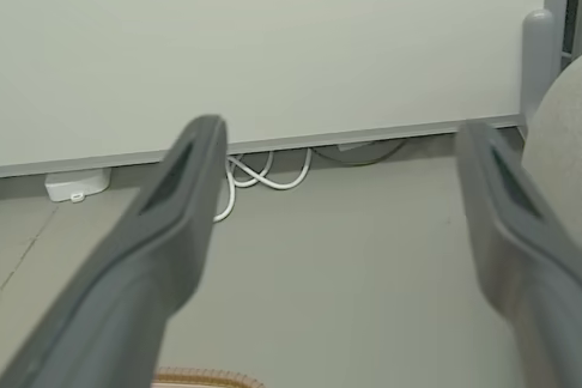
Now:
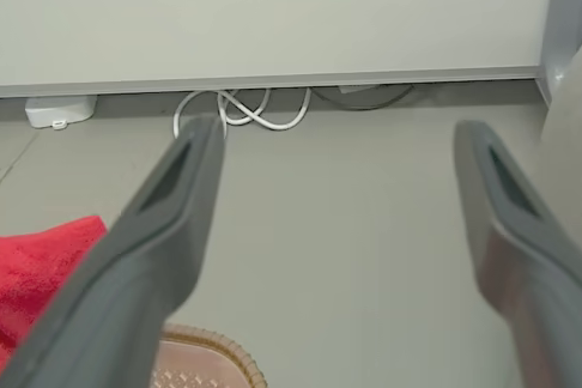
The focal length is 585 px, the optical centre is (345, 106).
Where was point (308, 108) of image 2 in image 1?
[309, 167]
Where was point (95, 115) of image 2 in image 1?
[110, 187]
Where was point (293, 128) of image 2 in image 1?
[297, 187]
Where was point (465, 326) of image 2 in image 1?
[467, 360]
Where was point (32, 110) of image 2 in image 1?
[51, 185]
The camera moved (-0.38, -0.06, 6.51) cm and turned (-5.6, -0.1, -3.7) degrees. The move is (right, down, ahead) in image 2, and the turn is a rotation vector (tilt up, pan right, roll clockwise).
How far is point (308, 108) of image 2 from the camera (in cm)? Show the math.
Match in image 1: (309, 167)
Lens distortion: small
With the camera's turn undone = (309, 167) rotated by (5.6, 0.1, 3.7) degrees = (308, 107)
Parallax in y = 107 - 108 = -1 px, too small to triangulate
Estimated depth ≈ 86.6 cm
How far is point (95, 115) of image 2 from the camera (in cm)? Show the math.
Match in image 1: (110, 187)
Lens distortion: small
With the camera's turn undone = (110, 187) rotated by (5.6, 0.1, 3.7) degrees = (110, 114)
Parallax in x = 110 - 95 = 15 px
Pixels from centre = 110 - 345 = -235 px
Depth = (focal length · move right - pixels from centre · move ahead) / parallax = (585 · (-0.38) - (-235) · 6.51) / 15 = (-222.3 - (-1529.85)) / 15 = 1307.55 / 15 = 87.2 cm
